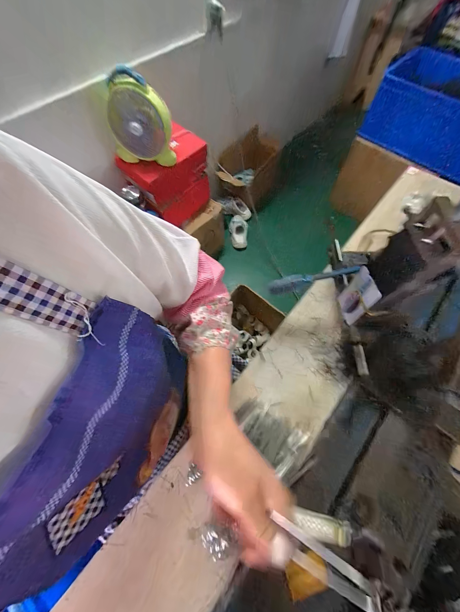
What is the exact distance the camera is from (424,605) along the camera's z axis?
0.261 m

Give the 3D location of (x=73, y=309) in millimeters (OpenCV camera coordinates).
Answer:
(-116, 3, 161)

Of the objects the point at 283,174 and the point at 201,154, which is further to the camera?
the point at 283,174

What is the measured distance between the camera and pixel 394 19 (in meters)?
1.217

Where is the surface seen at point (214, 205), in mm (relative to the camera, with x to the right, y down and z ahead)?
(-80, -524, 1132)

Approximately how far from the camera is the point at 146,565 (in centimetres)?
31.1

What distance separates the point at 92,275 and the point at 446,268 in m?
0.335

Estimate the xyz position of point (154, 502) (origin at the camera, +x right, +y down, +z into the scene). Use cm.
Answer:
(-11.6, 30.2, 33.3)

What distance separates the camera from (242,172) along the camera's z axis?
1.360 meters

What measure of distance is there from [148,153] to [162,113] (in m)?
0.155

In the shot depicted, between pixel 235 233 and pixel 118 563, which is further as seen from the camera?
pixel 235 233

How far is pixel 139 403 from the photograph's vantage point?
22.6cm

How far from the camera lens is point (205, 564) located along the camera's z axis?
304 millimetres

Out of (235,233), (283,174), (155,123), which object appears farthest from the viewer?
(235,233)

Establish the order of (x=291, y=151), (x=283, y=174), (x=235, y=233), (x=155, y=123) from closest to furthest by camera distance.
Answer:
(x=155, y=123), (x=291, y=151), (x=283, y=174), (x=235, y=233)

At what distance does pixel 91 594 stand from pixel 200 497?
18.1 cm

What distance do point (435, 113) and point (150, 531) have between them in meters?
1.706

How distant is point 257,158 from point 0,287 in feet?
4.528

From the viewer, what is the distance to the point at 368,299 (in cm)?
30.6

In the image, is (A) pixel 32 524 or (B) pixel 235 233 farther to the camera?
(B) pixel 235 233

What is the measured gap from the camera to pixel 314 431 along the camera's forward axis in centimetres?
35.9

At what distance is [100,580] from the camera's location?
11.96 inches

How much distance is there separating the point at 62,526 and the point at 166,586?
23.5 centimetres
